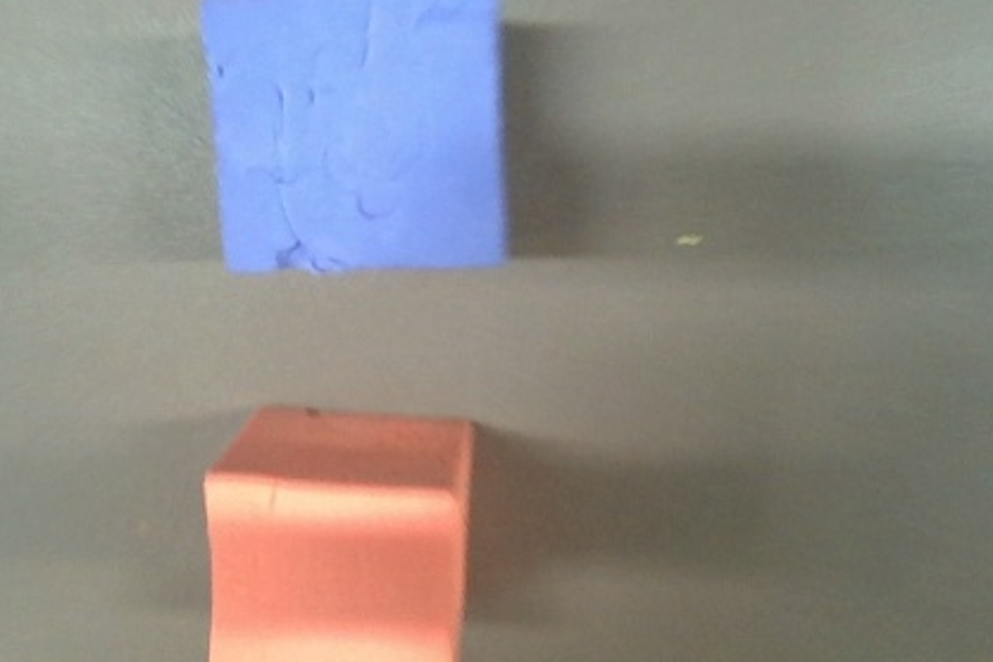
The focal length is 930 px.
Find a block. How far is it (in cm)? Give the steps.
Location: (358, 91)
Opposite edges: (214, 129), (502, 119)
Apparent size = √((502 − 214)² + (129 − 119)²) = 288 px
True size ≈ 6.0 cm
Distance = focal length × true size ÷ apparent size = 930 × 6.0 ÷ 288 = 19.4 cm
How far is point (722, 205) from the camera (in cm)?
25.0
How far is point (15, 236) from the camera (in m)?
0.260
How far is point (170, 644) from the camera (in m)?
0.292
